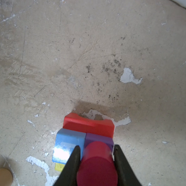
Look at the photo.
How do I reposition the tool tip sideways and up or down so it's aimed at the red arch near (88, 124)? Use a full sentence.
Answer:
The gripper is lined up with the red arch near (88, 124) once it moves 0.007 m to the left and 0.001 m up.
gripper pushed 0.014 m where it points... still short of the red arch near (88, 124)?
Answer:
Yes.
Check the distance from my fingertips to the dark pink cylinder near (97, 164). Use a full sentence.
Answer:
From the end effector fingertips to the dark pink cylinder near (97, 164) it is 0.022 m.
